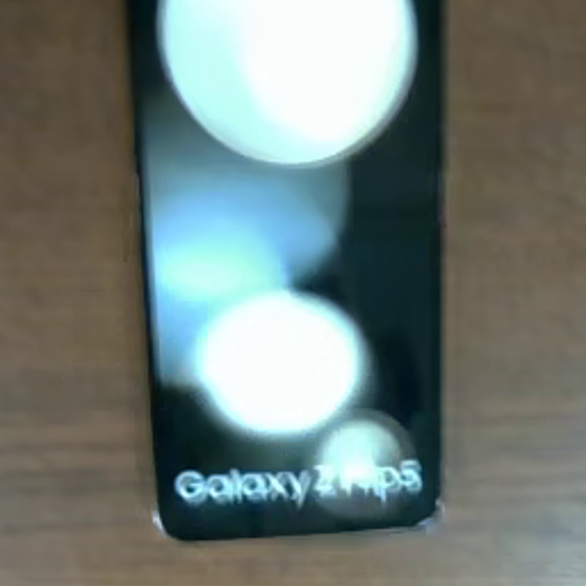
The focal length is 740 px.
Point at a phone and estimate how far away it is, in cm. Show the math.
Position in the image: (286, 60)
Opposite edges: (144, 256), (441, 256)
Size in the image = 441 − 144 = 297 px
Real size ≈ 7.0 cm
Distance = focal length × real size ÷ size in the image = 740 × 7.0 ÷ 297 = 17.4 cm
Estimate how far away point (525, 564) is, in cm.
20.1
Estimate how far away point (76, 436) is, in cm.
18.1
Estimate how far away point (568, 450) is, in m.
0.198
